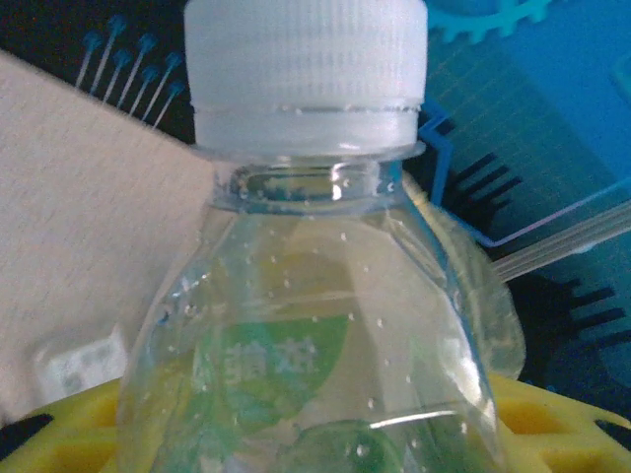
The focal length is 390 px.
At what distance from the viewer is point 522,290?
85.4cm

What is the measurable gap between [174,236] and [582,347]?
758 millimetres

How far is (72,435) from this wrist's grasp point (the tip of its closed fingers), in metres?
0.05

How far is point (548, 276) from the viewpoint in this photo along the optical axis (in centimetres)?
81.8

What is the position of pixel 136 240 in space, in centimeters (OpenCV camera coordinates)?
(-22.7, 0.6, 48.6)

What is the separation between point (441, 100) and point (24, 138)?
0.55m

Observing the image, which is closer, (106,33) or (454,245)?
(454,245)

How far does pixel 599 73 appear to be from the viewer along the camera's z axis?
52.2cm

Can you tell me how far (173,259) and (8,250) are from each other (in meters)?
0.17

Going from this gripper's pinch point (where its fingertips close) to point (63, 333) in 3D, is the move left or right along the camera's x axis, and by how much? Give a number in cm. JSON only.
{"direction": "left", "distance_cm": 25.9}

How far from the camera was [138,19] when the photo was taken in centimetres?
46.5

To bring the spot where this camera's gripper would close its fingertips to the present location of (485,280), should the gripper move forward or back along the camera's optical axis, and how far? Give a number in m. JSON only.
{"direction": "forward", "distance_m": 0.285}

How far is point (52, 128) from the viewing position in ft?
1.59

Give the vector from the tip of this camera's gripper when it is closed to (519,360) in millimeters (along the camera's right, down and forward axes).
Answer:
(174, 73, 234)

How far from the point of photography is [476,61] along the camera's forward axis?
51.0cm

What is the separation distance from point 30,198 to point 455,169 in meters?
0.62

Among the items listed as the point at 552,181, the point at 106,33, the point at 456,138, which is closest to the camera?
the point at 106,33

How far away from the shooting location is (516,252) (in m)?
0.86

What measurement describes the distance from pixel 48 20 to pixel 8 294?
1.096 feet

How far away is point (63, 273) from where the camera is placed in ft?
1.36

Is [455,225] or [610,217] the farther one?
[610,217]

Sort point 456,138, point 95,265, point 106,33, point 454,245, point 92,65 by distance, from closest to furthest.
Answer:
point 454,245
point 95,265
point 106,33
point 92,65
point 456,138

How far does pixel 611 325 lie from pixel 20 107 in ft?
3.25

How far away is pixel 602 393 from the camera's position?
670 millimetres

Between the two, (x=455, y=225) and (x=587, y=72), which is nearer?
(x=455, y=225)

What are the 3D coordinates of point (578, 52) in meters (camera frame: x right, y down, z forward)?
(0.346, -0.241, 0.500)

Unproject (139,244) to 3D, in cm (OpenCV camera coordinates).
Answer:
(-22.3, 1.1, 48.6)
